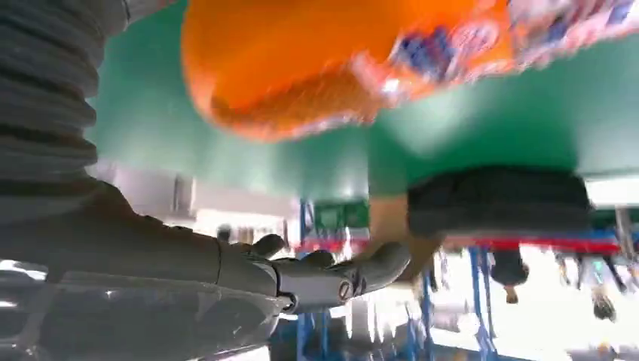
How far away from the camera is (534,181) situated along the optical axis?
0.493 meters

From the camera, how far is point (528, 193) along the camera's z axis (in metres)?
0.482

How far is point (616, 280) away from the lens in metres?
3.351

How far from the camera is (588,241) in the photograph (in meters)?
2.021

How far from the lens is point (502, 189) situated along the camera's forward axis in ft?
1.580

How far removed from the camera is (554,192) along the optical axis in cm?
49.1

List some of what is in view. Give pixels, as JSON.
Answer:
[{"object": "bottle", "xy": [339, 61]}]

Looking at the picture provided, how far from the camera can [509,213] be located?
48.5 cm
